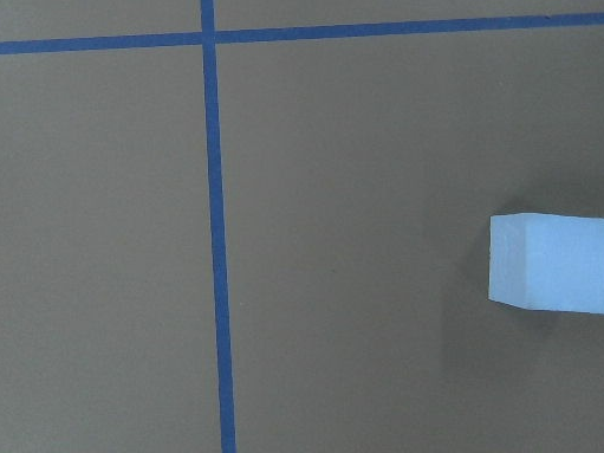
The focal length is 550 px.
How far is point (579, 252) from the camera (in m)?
0.345
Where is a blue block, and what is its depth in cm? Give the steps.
Location: (552, 260)
Endpoints: (550, 309), (556, 216)
Size in pixels = √((556 - 550)² + (309 - 216)²) = 93 px
True size ≈ 5.9 cm
Depth = focal length · true size / size in pixels = 550 · 5.9 / 93 = 34.9 cm
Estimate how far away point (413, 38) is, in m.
0.427
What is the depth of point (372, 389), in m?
0.398
